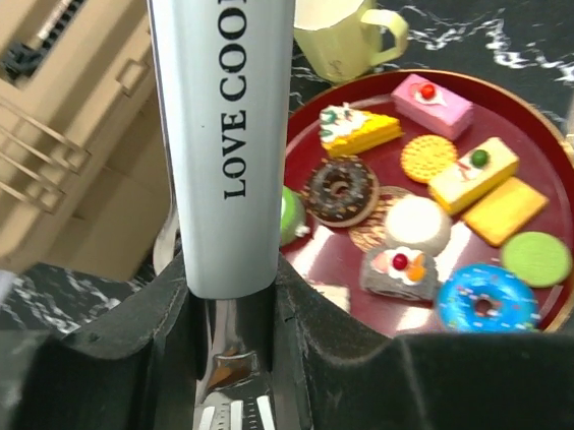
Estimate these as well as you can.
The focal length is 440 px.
The cream-yellow mug at (340, 16) from the blue donut at (481, 281), distance in cm? Roughly is fine. Use a full sentence.
The distance from the cream-yellow mug at (340, 16) to the blue donut at (481, 281) is 26 centimeters.

The chocolate donut at (340, 191) from the dark red tray at (326, 254), distance in cm? Roughly is fine. Use a full sentence.
The distance from the chocolate donut at (340, 191) to the dark red tray at (326, 254) is 6 centimeters.

Which is further off, the dark red tray or the blue donut at (481, 281)? Use a full sentence.
For the dark red tray versus the blue donut at (481, 281), the deeper object is the dark red tray.

How wide must the gripper open to fit around the chocolate donut at (340, 191) in cm? Roughly is fine. Use a full sentence.
A gripper closing on the chocolate donut at (340, 191) needs an opening of about 7 centimeters.

Give me the range from the camera to the cream-yellow mug. (in cm) Roughly is fine. Use a full sentence.
The z-distance from the camera to the cream-yellow mug is 41 centimeters.

i need the depth for the chocolate donut at (340, 191)
(in cm) Roughly is fine. Use a full sentence.
The depth of the chocolate donut at (340, 191) is 42 centimeters.

